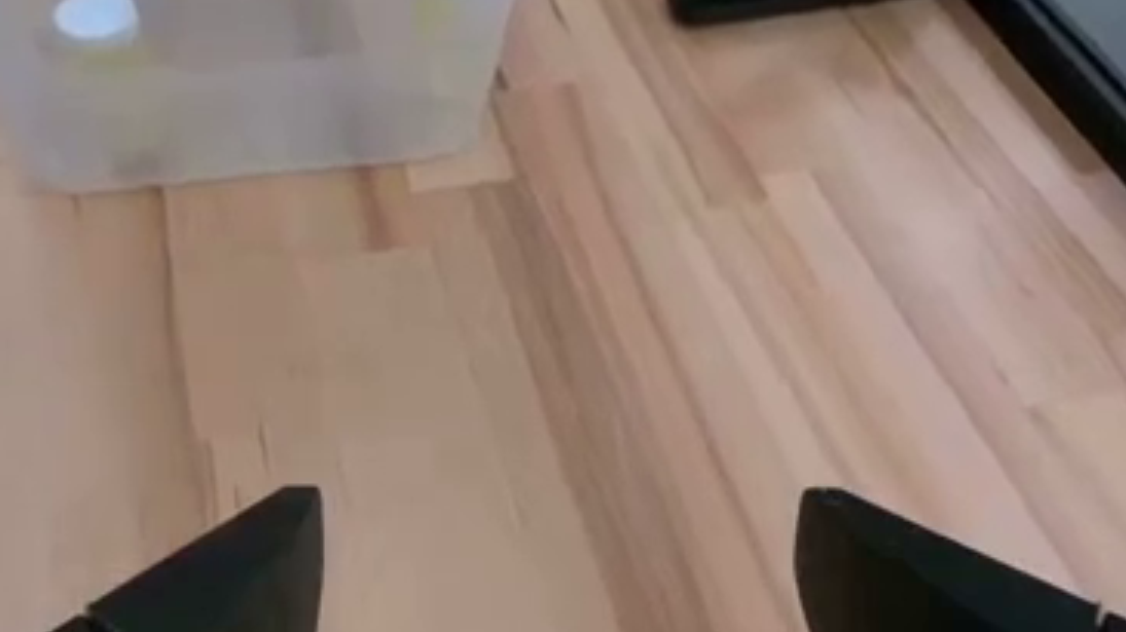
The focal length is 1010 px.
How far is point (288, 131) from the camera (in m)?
0.366
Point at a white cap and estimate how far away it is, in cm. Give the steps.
Location: (97, 20)
Edge pixels: (53, 18), (137, 18)
Apparent span = 137 - 53 = 84 px
True span ≈ 2.7 cm
Distance from the camera = focal length * true span / apparent span = 1010 * 2.7 / 84 = 32.5 cm
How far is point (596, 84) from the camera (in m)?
0.433
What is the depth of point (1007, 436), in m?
0.341
